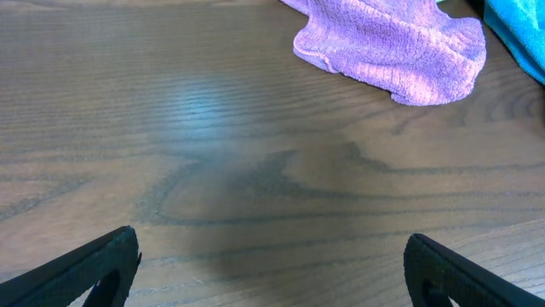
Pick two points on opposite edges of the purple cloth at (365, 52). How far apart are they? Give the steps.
Real size ≈ 18.8 cm
Opposite edges: (295, 52), (485, 52)
Size in pixels = 485 - 295 = 190 px
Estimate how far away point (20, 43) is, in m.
0.24
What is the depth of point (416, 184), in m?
0.24
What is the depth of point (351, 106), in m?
0.26
